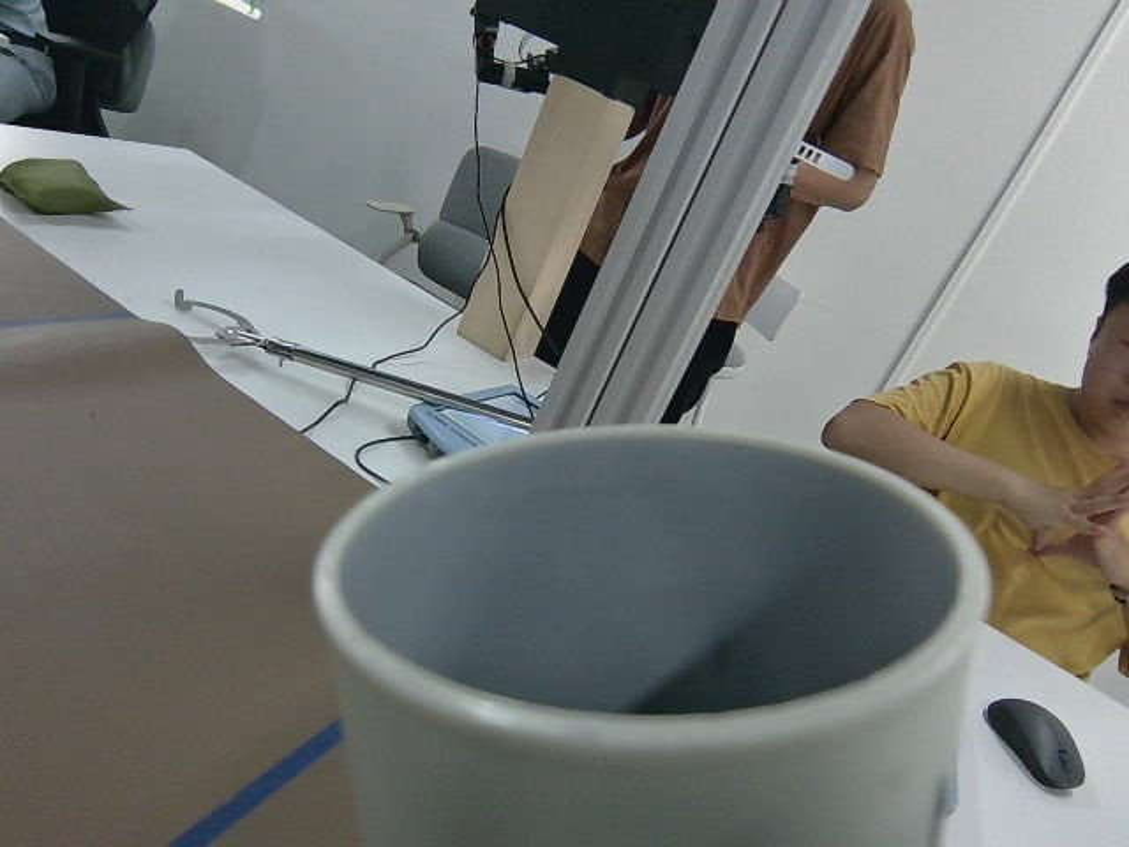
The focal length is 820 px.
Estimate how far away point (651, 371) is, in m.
0.445
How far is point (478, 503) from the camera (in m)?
0.138
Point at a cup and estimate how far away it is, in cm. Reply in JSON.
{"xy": [618, 636], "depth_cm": 15.0}
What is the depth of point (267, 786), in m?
0.343
